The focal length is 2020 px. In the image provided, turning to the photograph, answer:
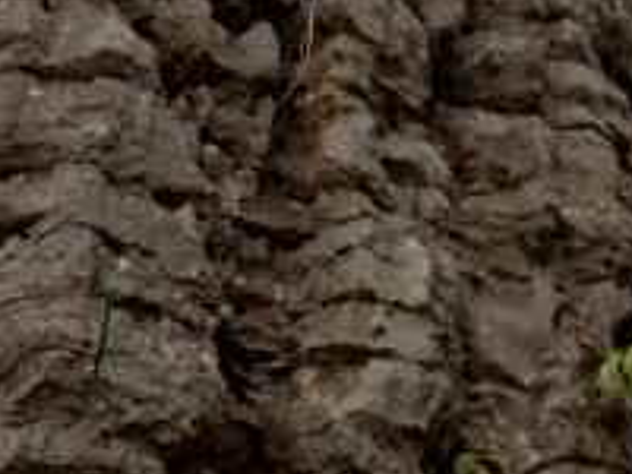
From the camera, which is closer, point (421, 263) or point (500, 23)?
point (421, 263)

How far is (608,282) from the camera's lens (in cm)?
876

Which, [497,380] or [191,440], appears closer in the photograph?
[191,440]

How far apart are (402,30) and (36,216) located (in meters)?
2.56

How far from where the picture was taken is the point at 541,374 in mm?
8186

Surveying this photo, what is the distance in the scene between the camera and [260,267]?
7.76 metres

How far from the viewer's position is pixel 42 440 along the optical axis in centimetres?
635

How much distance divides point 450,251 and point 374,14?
1.14m

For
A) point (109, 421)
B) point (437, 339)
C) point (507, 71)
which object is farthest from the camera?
point (507, 71)

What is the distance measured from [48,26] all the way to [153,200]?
3.21ft

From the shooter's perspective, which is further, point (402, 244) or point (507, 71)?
point (507, 71)

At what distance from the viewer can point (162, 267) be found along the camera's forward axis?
7049mm

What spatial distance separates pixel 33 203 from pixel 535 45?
11.2ft

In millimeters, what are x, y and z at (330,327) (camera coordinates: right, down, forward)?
(53, 336, 7512)

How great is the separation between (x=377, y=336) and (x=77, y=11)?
5.76 feet

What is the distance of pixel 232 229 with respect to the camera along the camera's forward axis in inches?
305

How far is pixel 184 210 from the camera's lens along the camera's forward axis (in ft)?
24.3

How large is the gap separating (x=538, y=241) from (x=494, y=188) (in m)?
0.35

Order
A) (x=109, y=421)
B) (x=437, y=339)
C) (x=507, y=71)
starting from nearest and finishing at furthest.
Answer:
1. (x=109, y=421)
2. (x=437, y=339)
3. (x=507, y=71)

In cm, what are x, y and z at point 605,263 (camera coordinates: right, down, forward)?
(127, 12, 885)

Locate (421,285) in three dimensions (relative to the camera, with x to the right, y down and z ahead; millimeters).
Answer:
(405, 188, 7720)

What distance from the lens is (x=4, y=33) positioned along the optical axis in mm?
7864

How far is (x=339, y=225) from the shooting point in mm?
7916
